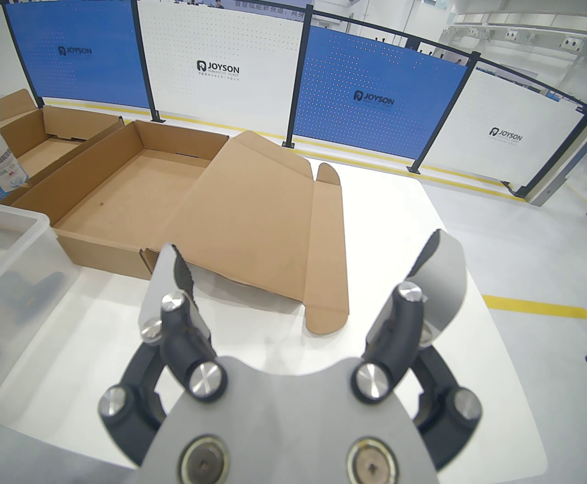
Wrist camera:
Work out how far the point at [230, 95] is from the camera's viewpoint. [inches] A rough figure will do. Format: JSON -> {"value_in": 86}
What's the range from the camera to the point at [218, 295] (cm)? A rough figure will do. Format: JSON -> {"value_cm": 29}
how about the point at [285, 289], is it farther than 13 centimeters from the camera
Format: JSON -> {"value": true}
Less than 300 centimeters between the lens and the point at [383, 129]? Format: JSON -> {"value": true}
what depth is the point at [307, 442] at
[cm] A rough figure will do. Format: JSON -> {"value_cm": 5}
